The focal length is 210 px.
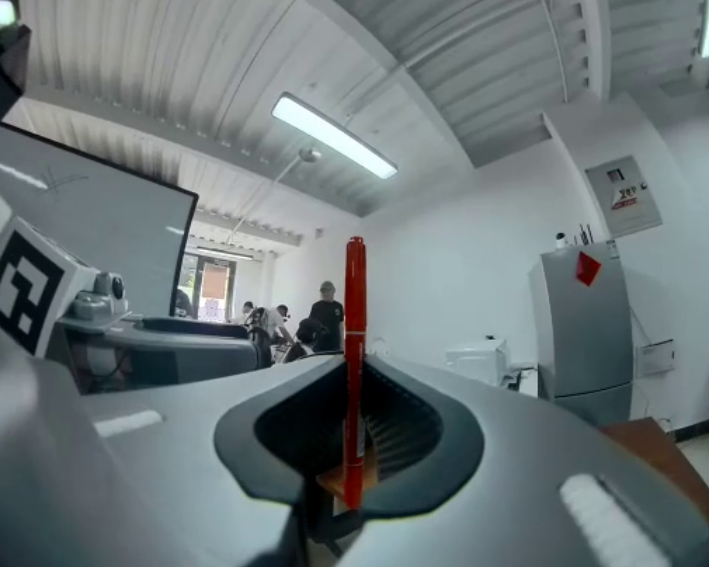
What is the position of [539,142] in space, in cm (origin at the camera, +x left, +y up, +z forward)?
(-174.8, 124.7, 131.8)

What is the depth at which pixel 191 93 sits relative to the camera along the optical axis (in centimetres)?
102.0

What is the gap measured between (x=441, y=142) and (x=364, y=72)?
1035mm

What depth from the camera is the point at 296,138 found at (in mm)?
1679

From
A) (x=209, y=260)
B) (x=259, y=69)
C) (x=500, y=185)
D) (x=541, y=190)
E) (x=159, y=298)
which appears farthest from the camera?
(x=209, y=260)

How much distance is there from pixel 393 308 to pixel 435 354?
691mm

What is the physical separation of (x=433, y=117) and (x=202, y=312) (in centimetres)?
533.7

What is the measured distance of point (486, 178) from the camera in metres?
1.710

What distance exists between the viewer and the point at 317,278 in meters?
3.582

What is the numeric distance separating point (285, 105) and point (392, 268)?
195.1 cm

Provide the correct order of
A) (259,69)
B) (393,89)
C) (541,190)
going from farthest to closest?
(541,190) → (393,89) → (259,69)

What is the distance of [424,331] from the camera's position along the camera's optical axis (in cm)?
210.3

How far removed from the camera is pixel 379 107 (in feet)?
4.461

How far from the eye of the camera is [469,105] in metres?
1.264

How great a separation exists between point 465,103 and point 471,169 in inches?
27.98

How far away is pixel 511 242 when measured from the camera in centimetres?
154.7

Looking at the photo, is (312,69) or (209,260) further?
(209,260)

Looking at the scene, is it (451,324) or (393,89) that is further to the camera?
(451,324)

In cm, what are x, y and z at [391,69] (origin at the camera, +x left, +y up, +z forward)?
(-23.0, 130.5, 90.5)

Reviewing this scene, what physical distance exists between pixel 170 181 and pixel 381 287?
313.3 centimetres

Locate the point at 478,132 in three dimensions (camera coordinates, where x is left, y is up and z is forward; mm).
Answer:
(-1189, 1394, 1527)

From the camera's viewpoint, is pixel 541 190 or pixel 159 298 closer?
pixel 159 298

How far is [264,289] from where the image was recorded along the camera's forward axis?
4.534m
